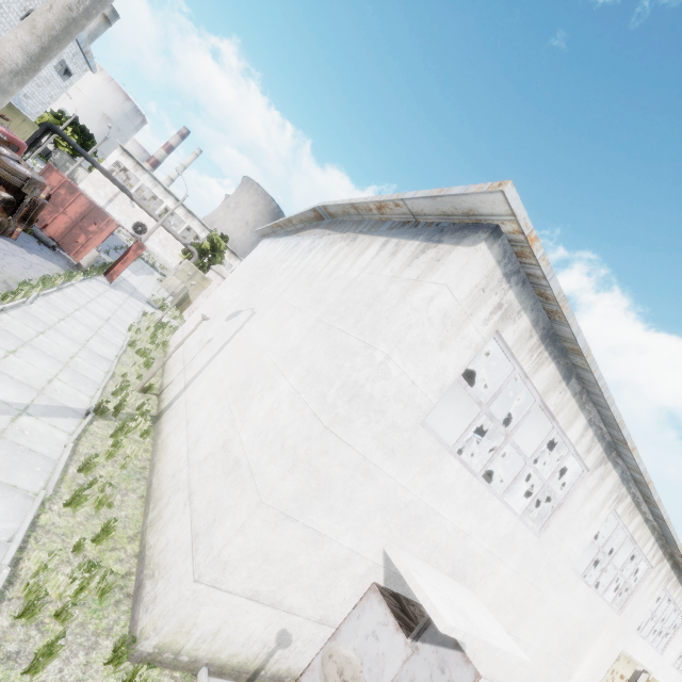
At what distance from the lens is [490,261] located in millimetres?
5371

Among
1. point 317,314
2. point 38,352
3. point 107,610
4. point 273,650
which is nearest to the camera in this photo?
point 107,610

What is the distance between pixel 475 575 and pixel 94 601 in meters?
7.10

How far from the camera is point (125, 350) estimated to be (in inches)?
533

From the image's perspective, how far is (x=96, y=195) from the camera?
164ft

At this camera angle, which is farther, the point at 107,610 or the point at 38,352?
the point at 38,352

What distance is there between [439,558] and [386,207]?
7.56m

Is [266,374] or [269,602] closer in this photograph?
[269,602]

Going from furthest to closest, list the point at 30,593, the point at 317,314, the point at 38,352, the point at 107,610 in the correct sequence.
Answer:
the point at 38,352 → the point at 317,314 → the point at 107,610 → the point at 30,593

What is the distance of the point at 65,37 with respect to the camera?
4051 millimetres

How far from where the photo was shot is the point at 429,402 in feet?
18.3

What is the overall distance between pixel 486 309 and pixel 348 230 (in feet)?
18.4

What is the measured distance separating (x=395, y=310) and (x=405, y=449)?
228cm

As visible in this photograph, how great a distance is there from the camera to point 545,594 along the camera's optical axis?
9.11 m

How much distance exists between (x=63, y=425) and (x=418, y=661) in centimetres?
885

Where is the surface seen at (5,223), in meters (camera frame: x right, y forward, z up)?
(-13.47, 13.70, 4.73)

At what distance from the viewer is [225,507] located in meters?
5.16

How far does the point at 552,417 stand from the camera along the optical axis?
7281 millimetres

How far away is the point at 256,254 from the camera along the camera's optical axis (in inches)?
705

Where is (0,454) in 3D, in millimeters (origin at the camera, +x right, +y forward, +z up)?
(-5620, 5629, -1873)

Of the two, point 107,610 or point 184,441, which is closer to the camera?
point 107,610

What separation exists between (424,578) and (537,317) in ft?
16.1

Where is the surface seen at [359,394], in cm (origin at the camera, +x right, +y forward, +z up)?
(27, 495, -78)
